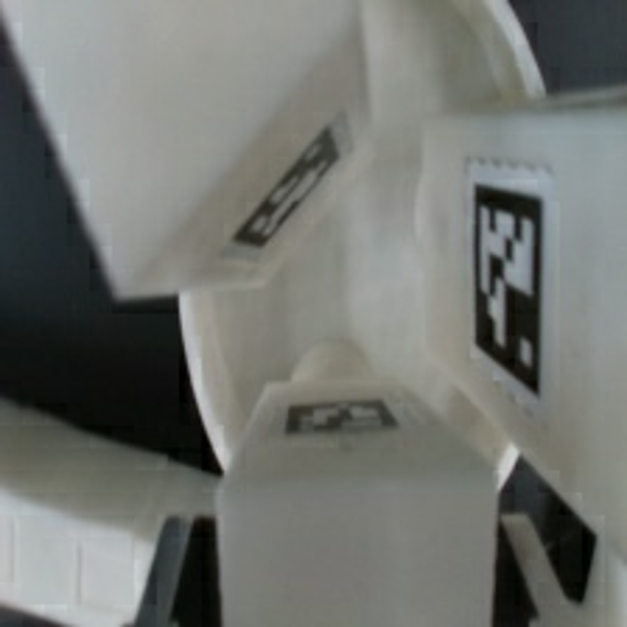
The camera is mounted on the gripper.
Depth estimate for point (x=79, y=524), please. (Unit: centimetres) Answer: It's roughly 13.1 centimetres from the lens.
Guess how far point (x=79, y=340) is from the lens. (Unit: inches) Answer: I'd estimate 6.0 inches.
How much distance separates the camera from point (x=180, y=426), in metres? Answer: Looks like 0.155 metres.
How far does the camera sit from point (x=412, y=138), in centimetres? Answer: Maybe 13.3 centimetres.
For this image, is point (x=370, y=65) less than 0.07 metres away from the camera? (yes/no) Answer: No.
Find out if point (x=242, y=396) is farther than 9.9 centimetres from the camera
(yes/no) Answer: Yes.
